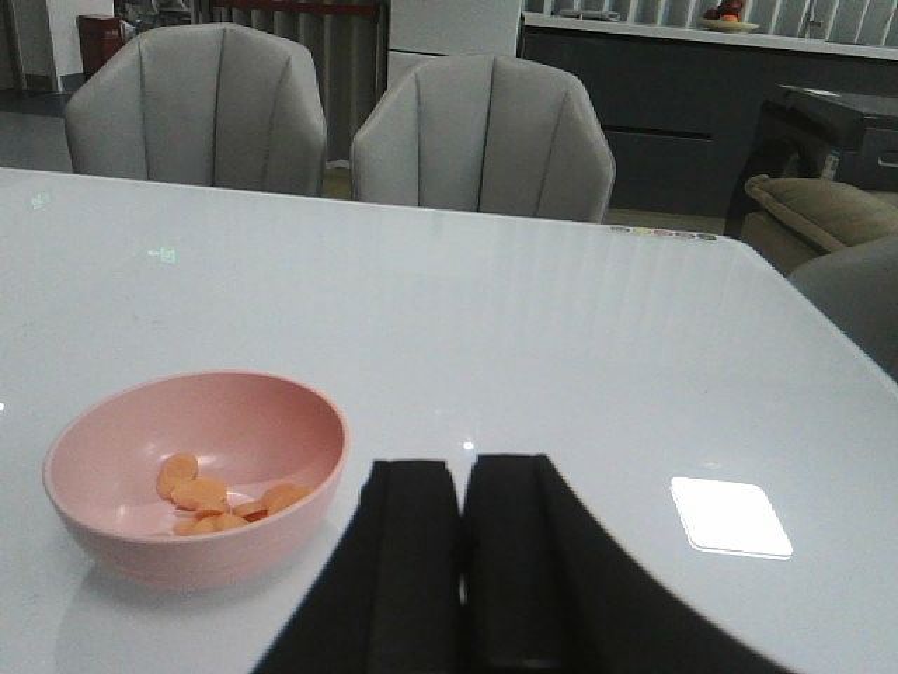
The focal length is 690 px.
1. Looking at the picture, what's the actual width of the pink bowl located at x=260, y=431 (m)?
0.129 m.
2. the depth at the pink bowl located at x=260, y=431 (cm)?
39.2 cm.
